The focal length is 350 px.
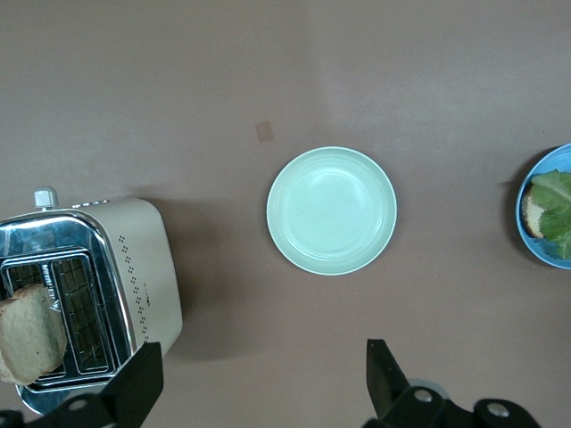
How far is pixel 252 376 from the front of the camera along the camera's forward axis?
598mm

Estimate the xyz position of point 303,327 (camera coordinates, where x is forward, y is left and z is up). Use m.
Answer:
(0.583, -0.026, -0.185)

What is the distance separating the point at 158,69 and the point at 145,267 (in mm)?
302

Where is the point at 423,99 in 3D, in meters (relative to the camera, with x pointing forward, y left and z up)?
(0.527, -0.207, 0.182)

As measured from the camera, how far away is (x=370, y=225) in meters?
0.545

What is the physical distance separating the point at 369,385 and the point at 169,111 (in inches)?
20.00

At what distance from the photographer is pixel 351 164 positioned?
529 millimetres

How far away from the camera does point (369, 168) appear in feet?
1.726

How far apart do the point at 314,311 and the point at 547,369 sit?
410 mm

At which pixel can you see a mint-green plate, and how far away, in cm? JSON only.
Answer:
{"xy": [331, 209], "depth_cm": 54.6}

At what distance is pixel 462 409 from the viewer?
10.6cm

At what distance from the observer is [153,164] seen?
21.60 inches

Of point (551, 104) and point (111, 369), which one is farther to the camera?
point (551, 104)

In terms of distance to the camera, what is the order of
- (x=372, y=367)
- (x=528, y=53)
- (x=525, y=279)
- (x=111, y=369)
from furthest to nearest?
(x=525, y=279)
(x=528, y=53)
(x=111, y=369)
(x=372, y=367)

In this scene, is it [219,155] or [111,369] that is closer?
[111,369]

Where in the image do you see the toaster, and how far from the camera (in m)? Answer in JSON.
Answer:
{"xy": [134, 267], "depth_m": 0.427}

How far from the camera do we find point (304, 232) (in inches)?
21.68

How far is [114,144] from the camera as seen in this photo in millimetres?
545

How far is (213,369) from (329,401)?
0.210m
